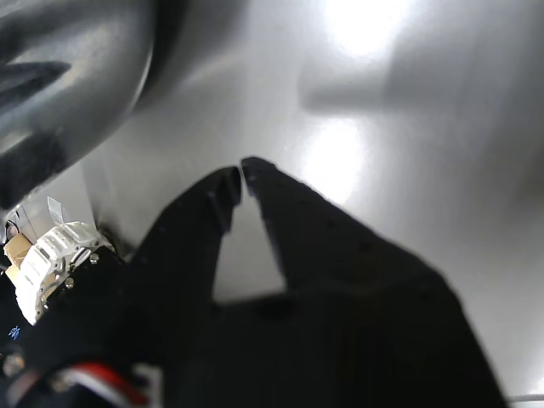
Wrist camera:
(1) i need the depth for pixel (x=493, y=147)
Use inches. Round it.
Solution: 4 inches
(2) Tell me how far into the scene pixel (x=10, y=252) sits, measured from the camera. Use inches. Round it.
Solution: 23 inches
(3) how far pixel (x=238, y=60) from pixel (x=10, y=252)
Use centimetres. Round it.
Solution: 68 centimetres
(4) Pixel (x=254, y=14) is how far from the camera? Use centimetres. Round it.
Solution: 12 centimetres
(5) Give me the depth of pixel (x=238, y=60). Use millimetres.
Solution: 137 millimetres
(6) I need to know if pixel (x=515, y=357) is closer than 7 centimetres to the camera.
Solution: no
